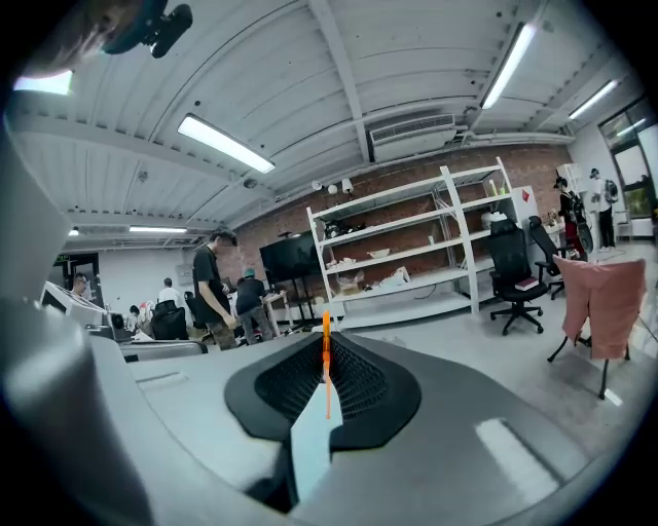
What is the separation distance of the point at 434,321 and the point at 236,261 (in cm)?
427.7

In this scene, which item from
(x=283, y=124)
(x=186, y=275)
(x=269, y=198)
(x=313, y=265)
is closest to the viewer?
(x=283, y=124)

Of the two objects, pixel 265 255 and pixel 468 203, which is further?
pixel 265 255

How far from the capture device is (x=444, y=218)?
2081 millimetres

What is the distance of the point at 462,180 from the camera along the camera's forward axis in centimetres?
175.9

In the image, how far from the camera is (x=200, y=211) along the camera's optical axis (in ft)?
8.42

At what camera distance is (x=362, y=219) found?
258.3cm

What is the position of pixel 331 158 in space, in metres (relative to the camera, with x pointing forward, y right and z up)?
(2.436, 0.052, 1.743)

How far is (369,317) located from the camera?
2183mm

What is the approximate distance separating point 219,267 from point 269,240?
81.26 inches

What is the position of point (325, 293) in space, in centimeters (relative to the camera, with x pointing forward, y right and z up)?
(284.9, -6.0, -64.8)

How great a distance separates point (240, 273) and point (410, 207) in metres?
4.01

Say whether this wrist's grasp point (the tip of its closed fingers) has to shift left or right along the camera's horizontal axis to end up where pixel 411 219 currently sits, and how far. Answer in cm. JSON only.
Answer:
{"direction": "right", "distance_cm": 104.1}

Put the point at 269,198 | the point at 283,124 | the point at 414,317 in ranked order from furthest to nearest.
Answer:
the point at 269,198
the point at 414,317
the point at 283,124

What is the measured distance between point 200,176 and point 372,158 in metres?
2.83

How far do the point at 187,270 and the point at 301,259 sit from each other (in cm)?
430.2

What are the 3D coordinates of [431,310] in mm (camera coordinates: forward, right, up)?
(1816, 1384, -705)

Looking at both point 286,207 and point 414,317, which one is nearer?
point 414,317

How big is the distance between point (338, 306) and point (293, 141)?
2.71 metres

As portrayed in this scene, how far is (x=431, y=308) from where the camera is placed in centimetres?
185.0

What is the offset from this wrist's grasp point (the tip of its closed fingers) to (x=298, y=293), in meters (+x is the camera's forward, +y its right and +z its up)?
(2.828, -0.572, -0.620)

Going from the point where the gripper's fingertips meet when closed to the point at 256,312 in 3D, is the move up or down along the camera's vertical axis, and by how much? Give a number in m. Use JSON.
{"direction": "down", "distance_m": 0.654}

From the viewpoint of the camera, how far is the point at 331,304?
7.109ft

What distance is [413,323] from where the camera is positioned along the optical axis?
194.7 centimetres

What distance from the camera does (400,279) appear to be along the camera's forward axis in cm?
190.1

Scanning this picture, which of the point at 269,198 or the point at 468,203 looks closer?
the point at 468,203

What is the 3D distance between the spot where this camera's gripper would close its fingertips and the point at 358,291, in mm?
2100
